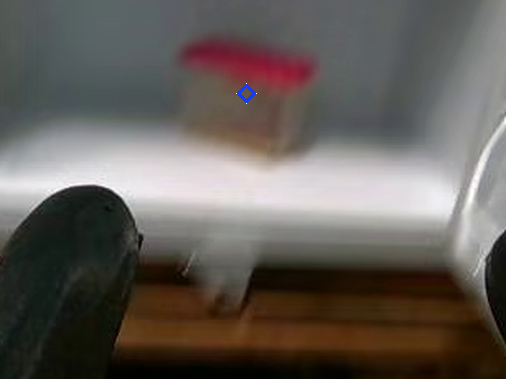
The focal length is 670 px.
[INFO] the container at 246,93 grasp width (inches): 3.6
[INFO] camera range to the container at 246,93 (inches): 18.3
